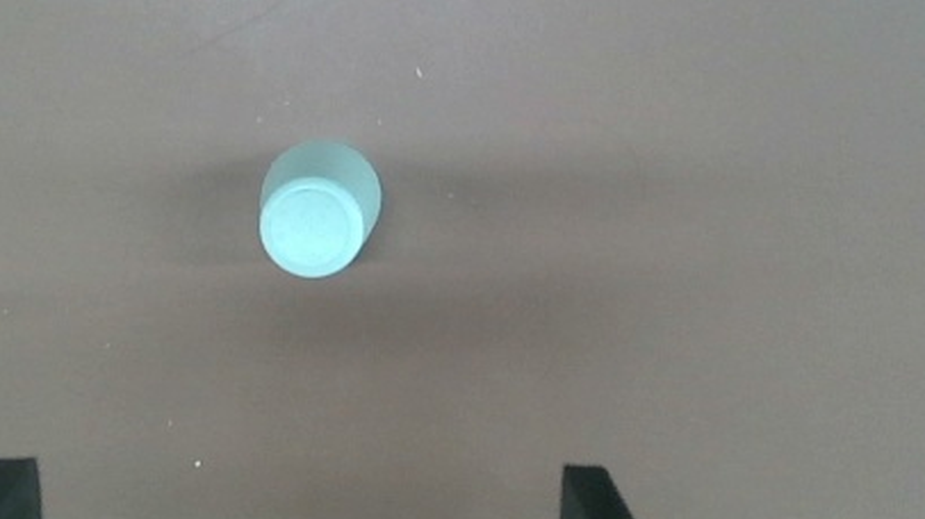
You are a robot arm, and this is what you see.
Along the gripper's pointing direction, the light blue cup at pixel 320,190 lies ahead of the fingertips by 31.3 cm.
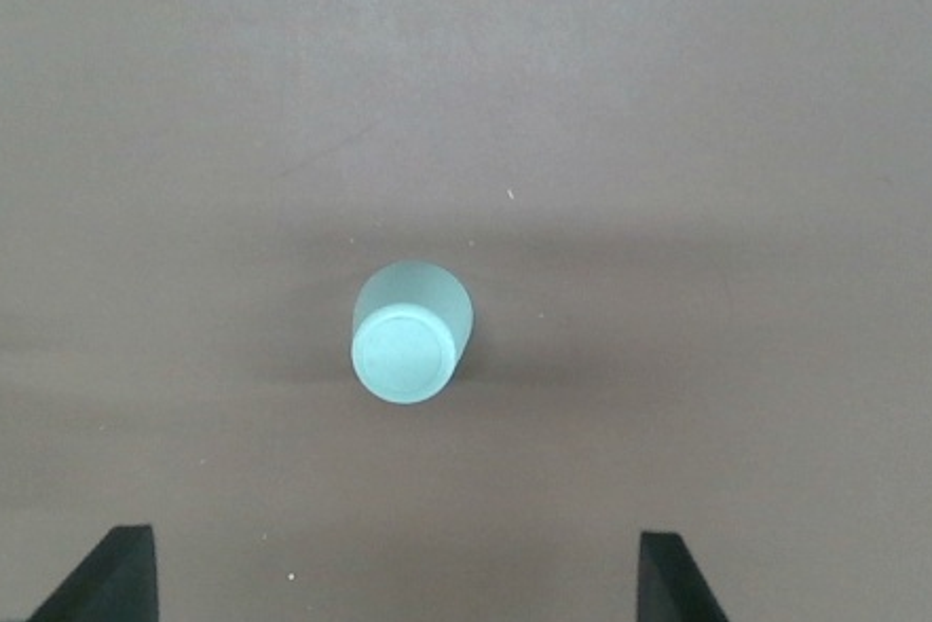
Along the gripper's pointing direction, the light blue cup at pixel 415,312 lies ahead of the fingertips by 28.0 cm.
